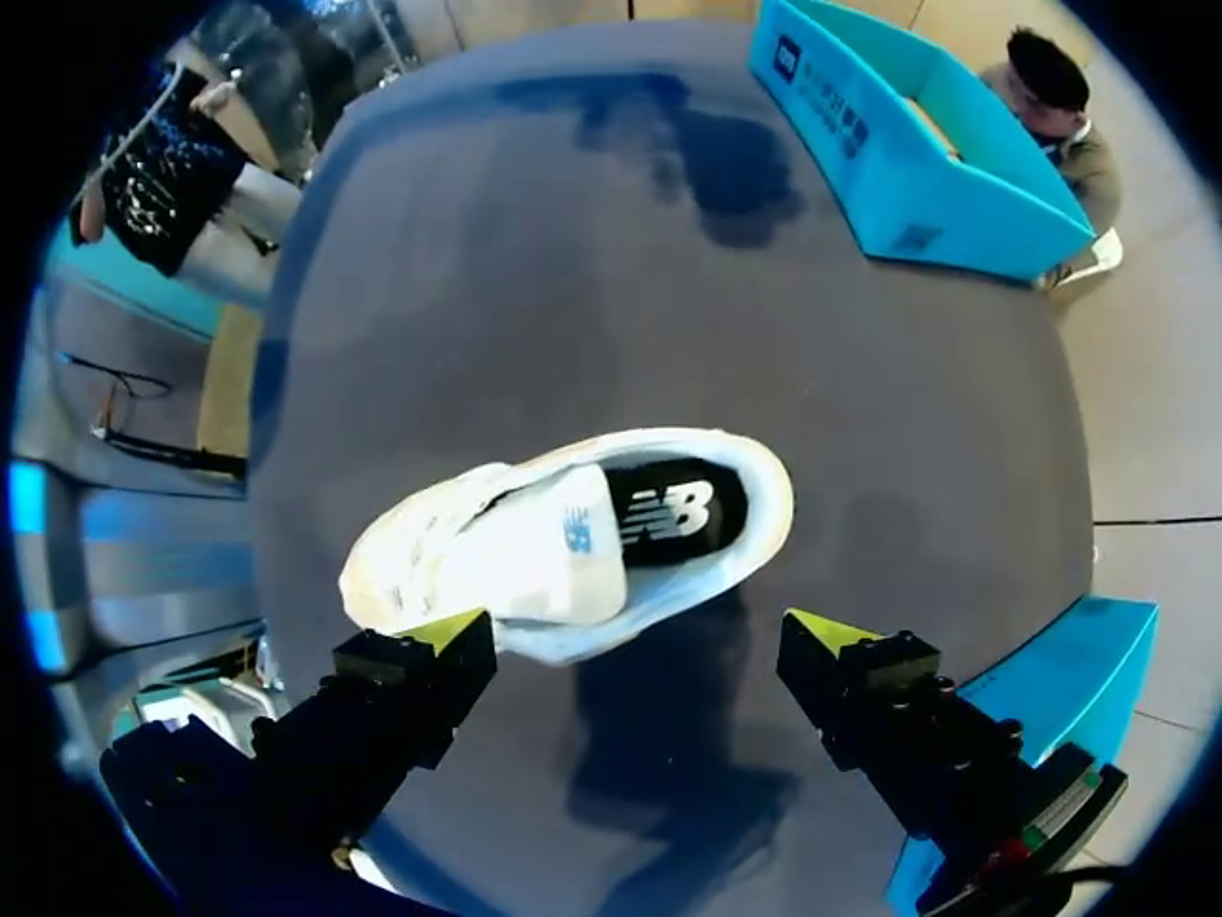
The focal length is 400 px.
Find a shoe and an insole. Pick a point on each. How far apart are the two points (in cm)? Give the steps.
Shoe: pixel (587, 543), depth ≈ 17.0 cm
Insole: pixel (680, 507), depth ≈ 22.4 cm
Gap across the image ≈ 4.7 cm
Depth gap = 22.4 - 17.0 = 5.4 cm
Total distance = √(gap across the image² + depth gap²) = √(4.7² + 5.4²) = 7.2 cm
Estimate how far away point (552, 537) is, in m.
0.171
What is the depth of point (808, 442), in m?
0.268
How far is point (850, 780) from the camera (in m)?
0.239
